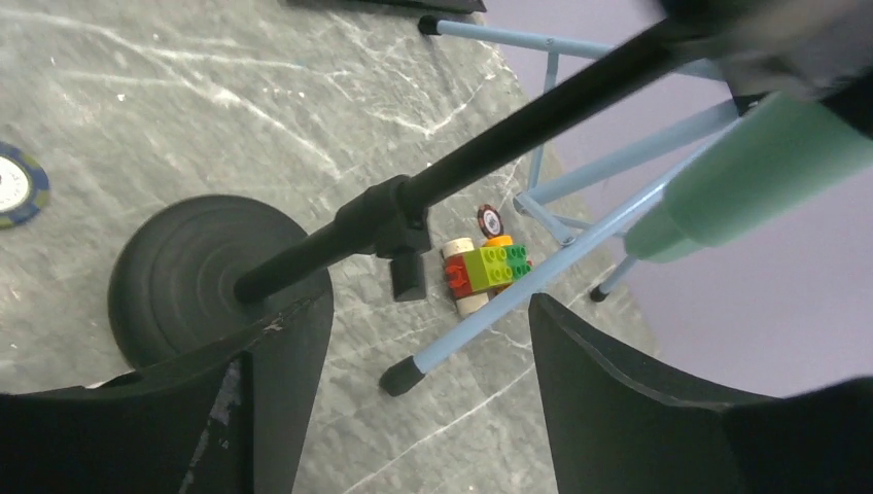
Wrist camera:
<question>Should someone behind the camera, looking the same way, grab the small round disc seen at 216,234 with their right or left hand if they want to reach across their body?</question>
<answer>right</answer>
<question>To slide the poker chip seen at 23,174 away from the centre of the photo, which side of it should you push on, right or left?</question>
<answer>right</answer>
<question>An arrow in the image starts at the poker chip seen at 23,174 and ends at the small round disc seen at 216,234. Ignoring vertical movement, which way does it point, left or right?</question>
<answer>right</answer>
